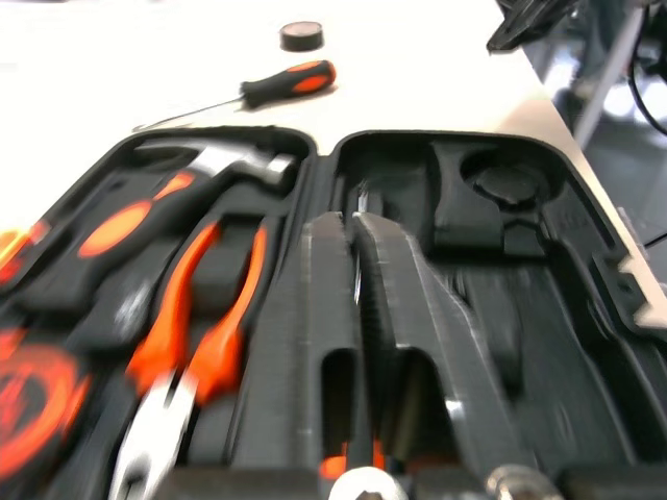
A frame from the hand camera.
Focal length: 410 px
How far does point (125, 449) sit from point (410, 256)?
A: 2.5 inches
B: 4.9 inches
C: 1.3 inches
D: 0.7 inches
B
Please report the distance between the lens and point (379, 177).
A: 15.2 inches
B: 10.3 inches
B
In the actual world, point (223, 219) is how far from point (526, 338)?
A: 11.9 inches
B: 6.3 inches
B
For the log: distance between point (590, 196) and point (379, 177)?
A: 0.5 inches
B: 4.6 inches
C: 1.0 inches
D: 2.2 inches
B
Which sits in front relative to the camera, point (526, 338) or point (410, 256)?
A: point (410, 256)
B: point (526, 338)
A
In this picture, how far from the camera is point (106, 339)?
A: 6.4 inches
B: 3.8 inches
A
